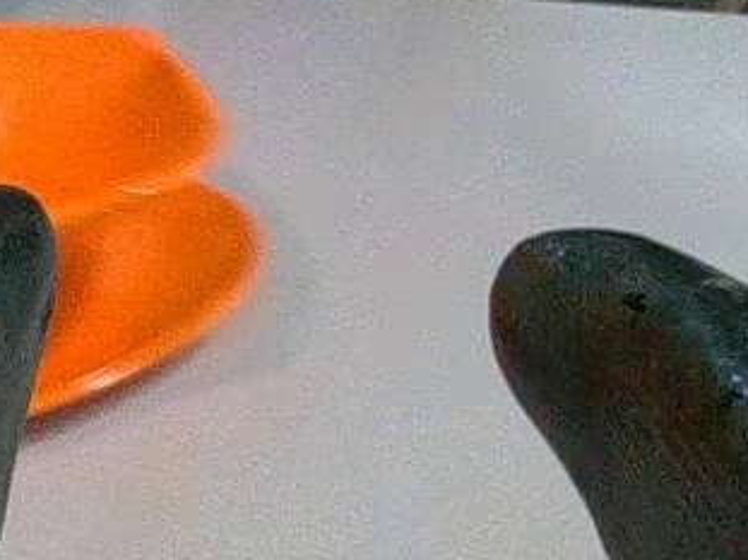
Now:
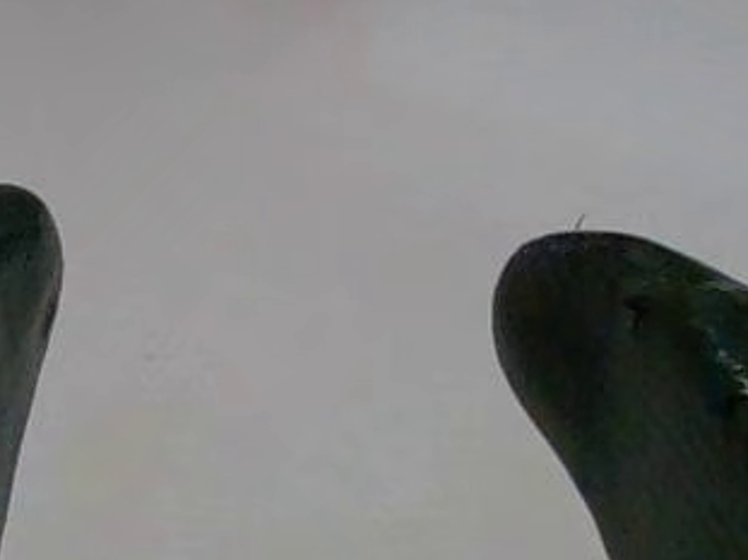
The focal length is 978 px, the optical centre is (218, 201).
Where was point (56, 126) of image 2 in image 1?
[527, 199]
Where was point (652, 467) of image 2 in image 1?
on the gripper
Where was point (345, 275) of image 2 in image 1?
out of view
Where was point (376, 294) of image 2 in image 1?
out of view
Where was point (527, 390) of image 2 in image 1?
on the gripper
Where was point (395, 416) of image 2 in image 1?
out of view
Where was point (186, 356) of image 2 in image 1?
out of view
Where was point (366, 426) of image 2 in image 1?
out of view
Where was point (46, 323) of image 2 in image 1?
on the gripper
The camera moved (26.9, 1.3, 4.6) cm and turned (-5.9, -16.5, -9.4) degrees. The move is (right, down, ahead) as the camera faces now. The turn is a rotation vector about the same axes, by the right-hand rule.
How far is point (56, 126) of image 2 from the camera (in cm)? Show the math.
Same point in image 1: (527, 199)
Lens distortion: small
Corrected for the turn = (527, 199) rotated by (5.9, 16.5, 9.4) degrees = (883, 174)
Shift in x = 883 − 56 = 827 px
Pixels from centre = 883 − 218 = 665 px
Depth = (focal length × move right − pixels from centre × move ahead) / shift = (978 × 26.9 − 665 × 4.6) / 827 = (26308.2 − 3059) / 827 = 23249.2 / 827 = 28.1 cm
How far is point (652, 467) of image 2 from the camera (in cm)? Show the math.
Same point in image 1: it moves with the camera, so can't triangulate
Depth by eye ≈ 7.8 cm
